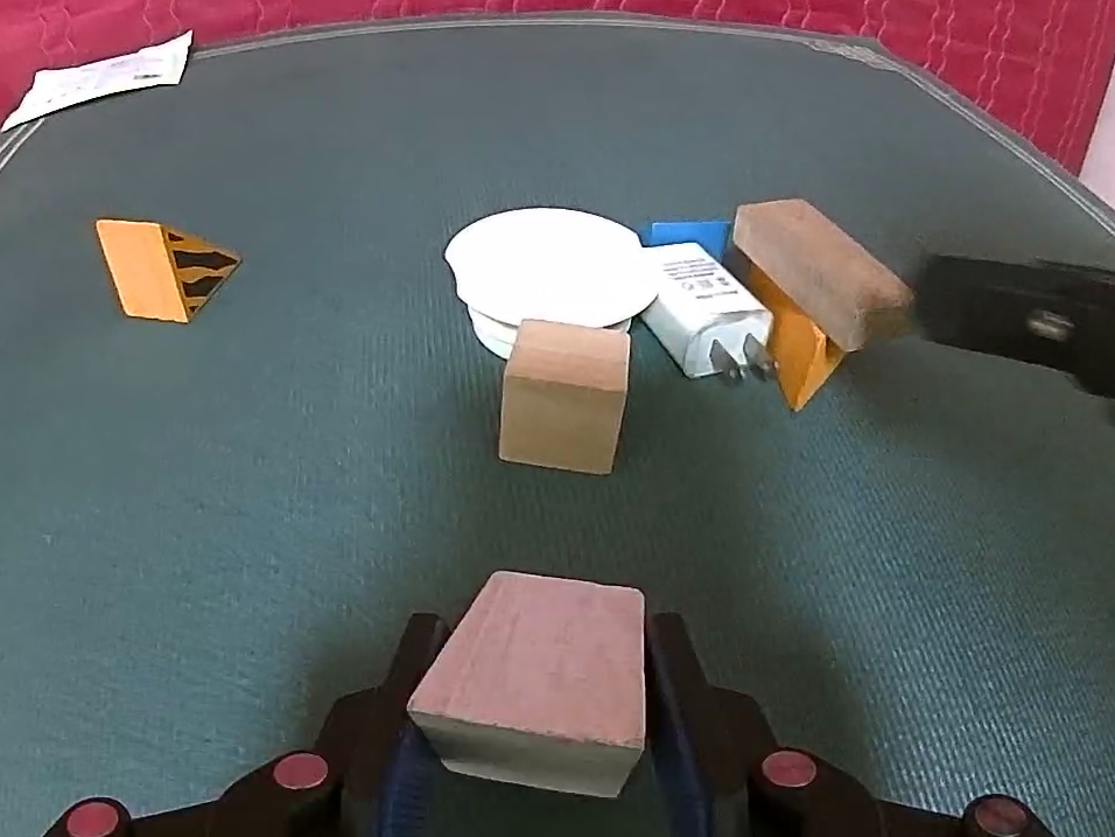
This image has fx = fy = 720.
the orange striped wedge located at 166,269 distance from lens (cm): 20
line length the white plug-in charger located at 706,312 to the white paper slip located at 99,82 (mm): 488
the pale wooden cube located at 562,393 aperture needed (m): 0.03
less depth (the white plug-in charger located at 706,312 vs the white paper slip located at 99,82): white plug-in charger
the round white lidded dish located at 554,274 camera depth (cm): 21
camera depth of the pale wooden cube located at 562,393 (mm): 172
